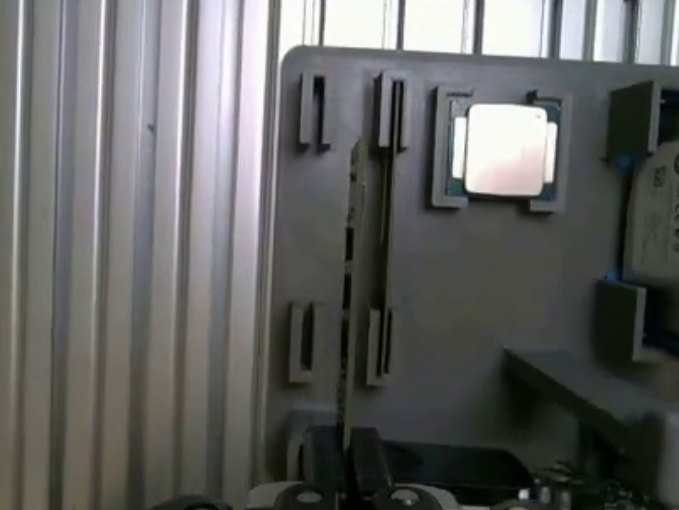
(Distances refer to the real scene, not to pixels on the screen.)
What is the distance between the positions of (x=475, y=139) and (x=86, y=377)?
222 millimetres

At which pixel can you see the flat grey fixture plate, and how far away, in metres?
[488,313], 0.336 metres

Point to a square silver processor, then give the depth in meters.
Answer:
(504, 151), 0.318 meters

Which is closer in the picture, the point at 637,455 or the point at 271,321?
the point at 637,455

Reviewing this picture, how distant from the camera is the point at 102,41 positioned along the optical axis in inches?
12.50

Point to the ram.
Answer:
(348, 281)

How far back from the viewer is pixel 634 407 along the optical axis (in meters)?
0.22

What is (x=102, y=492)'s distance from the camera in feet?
1.07

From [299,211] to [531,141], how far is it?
114mm

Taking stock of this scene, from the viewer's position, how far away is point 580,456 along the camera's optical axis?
344mm

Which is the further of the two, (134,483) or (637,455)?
(134,483)

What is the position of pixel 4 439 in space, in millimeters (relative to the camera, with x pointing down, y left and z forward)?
(93, 168, 320)

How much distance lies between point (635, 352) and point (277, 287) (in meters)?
0.17

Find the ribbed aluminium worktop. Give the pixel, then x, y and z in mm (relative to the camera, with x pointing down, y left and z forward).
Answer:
(85,262), at (4, 126, 321)

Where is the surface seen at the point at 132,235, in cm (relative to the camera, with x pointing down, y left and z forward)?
(-1.0, 10.3, 32.3)

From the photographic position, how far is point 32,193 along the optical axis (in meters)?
0.32

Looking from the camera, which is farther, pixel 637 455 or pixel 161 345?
pixel 161 345

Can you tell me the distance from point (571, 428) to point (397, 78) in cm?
19.4

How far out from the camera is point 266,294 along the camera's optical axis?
1.087 ft

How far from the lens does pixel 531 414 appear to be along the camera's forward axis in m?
0.34

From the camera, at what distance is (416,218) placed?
0.33m
